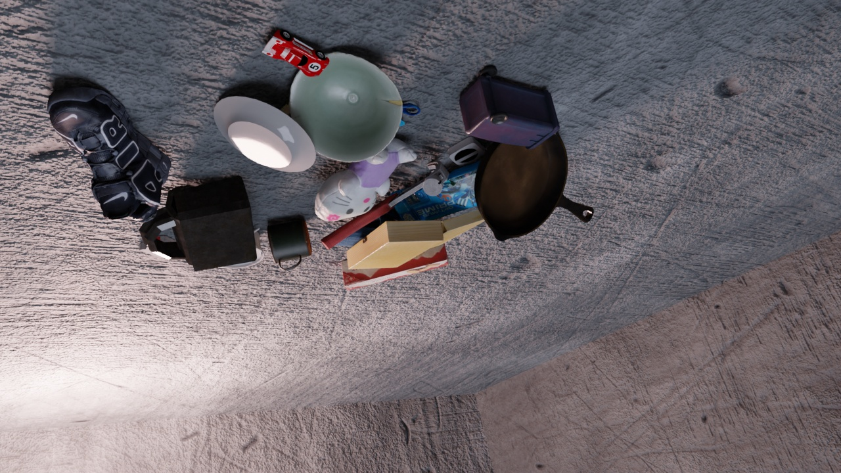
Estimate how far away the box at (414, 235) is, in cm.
132.3
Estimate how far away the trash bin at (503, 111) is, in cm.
103.9
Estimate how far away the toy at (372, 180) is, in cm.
113.0
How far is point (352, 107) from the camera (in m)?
0.906
